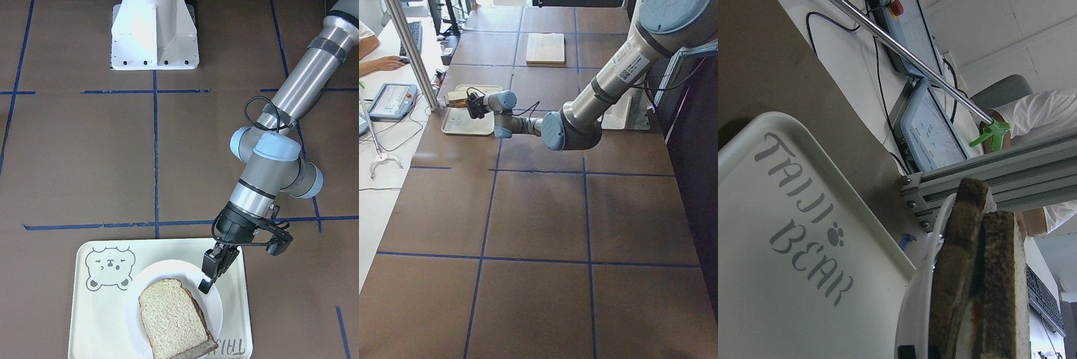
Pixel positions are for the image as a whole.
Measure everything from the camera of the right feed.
distance camera the bread seen at x=980, y=283
A) 155 mm
B) 94 mm
A) 155 mm
Is the gap between the camera and pixel x=818, y=211 smaller than 450 mm?
A) Yes
B) No
A) Yes
Pixel x=856, y=309 is it farther from camera than pixel x=898, y=212?
A) Yes
B) No
B) No
Compare the depth of pixel x=767, y=62 and pixel x=994, y=239. Which is farther?
A) pixel x=994, y=239
B) pixel x=767, y=62
B) pixel x=767, y=62
From the camera, how far is pixel x=793, y=285?
A) 234 mm
B) 345 mm
A) 234 mm
Judging from the image, how far is pixel x=767, y=62 from the bread seen at x=980, y=283?
A) 335 mm
B) 224 mm
B) 224 mm
How far away does pixel x=778, y=198 sit from the point where this was shot?
A) 132 mm
B) 243 mm
B) 243 mm
